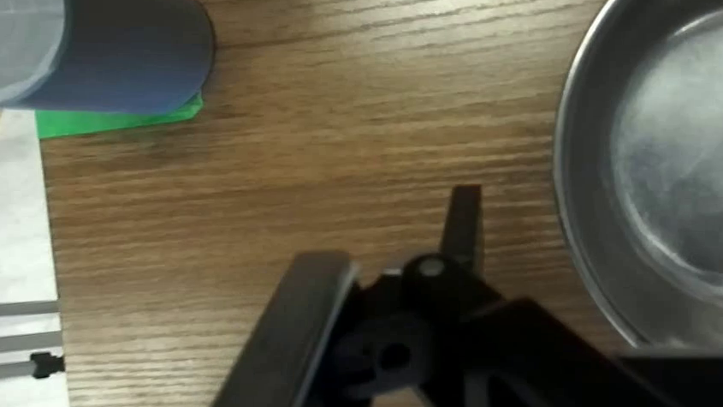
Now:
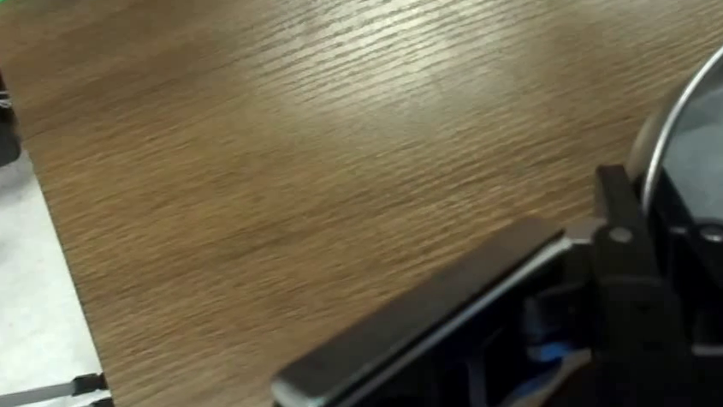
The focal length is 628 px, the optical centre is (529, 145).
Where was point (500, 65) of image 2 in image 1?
hidden
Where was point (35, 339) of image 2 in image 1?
[37, 243]
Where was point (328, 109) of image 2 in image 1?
hidden
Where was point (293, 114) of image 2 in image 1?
hidden
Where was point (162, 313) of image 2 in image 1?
out of view
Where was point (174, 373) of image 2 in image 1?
out of view
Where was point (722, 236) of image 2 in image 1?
on the gripper
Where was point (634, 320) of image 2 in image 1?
on the gripper
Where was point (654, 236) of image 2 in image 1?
on the gripper
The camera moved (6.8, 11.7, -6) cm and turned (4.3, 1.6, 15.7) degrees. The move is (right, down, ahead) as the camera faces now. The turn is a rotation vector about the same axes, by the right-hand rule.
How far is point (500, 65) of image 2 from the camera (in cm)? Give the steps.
In image 1: hidden, so can't triangulate
Estimated depth ≈ 25.4 cm
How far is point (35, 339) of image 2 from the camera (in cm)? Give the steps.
In image 1: (37, 243)
Lens distortion: small
Without the rotation = (37, 243) rotated by (-4.3, -1.6, -15.7) degrees = (50, 433)
Shift in y = 433 − 339 = 94 px
Pixels from centre = 433 − 145 = 288 px
Depth = (focal length × move down − pixels from centre × move ahead) ÷ shift = (628 × 11.7 − 288 × (-6)) ÷ 94 = (7347.6 − (-1728)) ÷ 94 = 9075.6 ÷ 94 = 96.5 cm
